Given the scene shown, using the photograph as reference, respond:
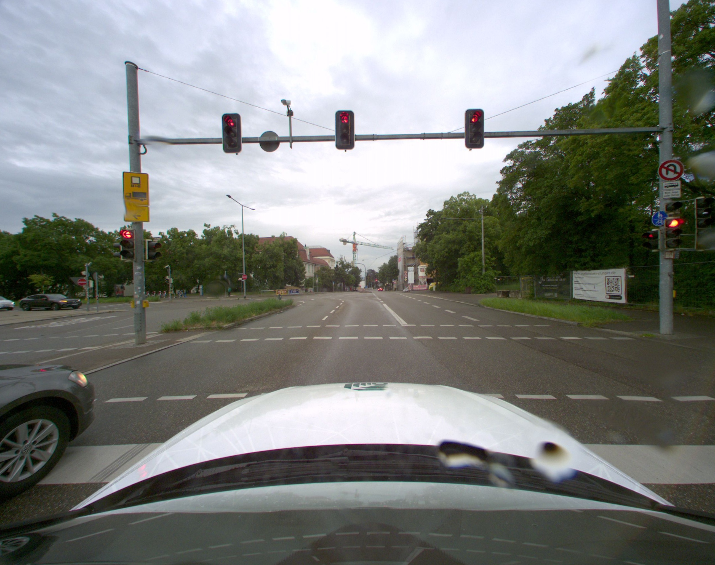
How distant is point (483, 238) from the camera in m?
33.9

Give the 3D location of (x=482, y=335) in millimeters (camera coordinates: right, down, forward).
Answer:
(3482, 1570, 7766)

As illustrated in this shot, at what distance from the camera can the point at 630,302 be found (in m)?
13.1

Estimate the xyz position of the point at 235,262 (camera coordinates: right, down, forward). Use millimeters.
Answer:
(-23822, -3341, 50073)

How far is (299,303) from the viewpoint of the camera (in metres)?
22.8

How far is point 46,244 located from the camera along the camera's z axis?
1545 inches

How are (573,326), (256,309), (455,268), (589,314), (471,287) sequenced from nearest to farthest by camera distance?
(573,326)
(589,314)
(256,309)
(471,287)
(455,268)

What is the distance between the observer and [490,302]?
17045 mm

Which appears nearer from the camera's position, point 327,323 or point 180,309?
point 327,323

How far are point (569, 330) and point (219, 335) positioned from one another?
36.7 ft

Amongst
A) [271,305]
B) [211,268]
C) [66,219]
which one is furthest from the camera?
[211,268]

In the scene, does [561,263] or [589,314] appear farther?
[561,263]

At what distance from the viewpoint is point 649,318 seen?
32.6 feet

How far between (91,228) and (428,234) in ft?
189

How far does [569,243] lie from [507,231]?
12.4 ft

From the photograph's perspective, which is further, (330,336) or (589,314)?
(589,314)

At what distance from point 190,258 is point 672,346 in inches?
2411

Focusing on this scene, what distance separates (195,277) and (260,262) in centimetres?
1847

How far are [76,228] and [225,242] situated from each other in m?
21.1

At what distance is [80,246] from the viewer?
1727 inches

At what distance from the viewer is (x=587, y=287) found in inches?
619

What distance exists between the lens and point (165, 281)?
48876 mm

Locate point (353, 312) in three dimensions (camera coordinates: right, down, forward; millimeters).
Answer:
(-487, 1663, 14163)
